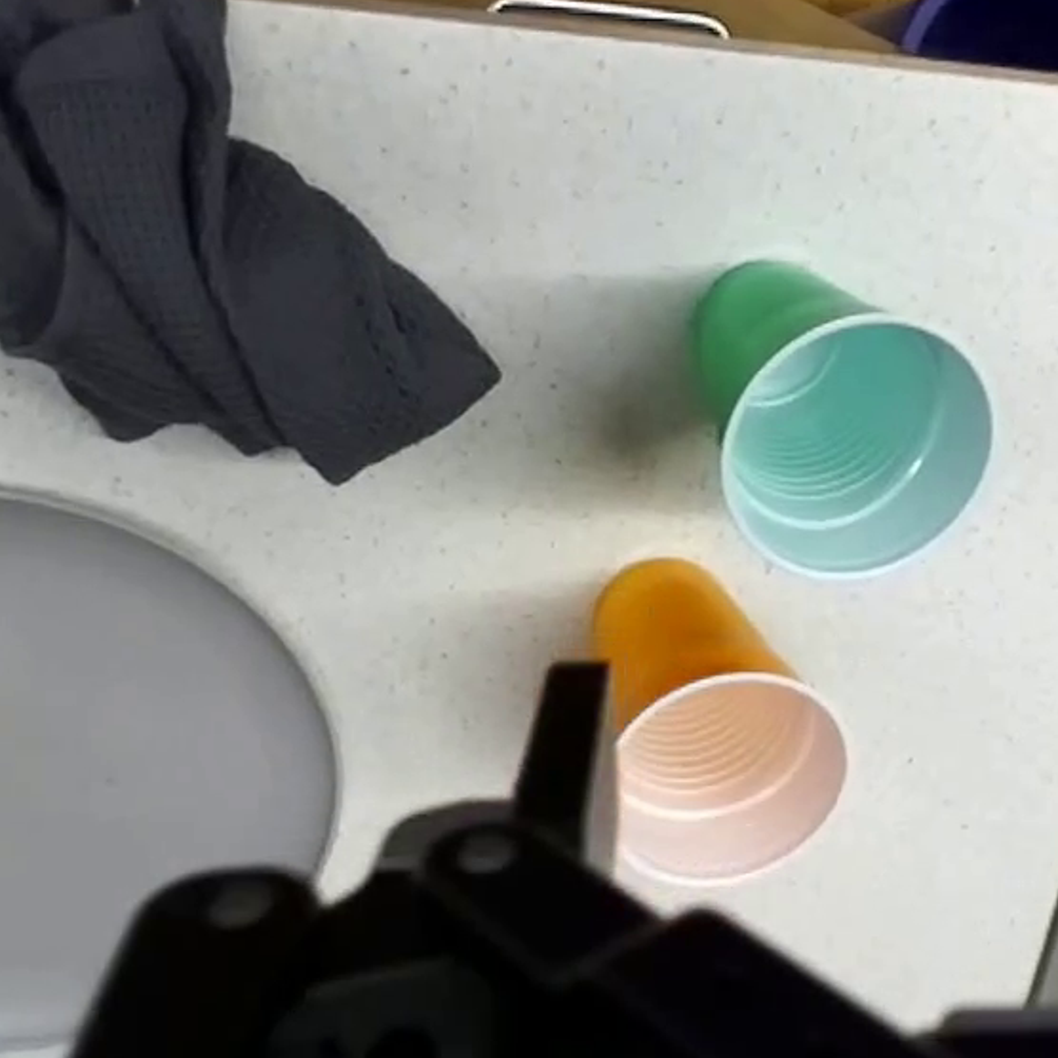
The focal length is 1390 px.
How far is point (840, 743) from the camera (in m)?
0.49
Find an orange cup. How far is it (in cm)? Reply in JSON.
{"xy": [727, 752], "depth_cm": 53.7}
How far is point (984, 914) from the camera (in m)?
0.72
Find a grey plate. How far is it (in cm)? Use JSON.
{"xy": [128, 752], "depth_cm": 55.2}
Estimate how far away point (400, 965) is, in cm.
10.6
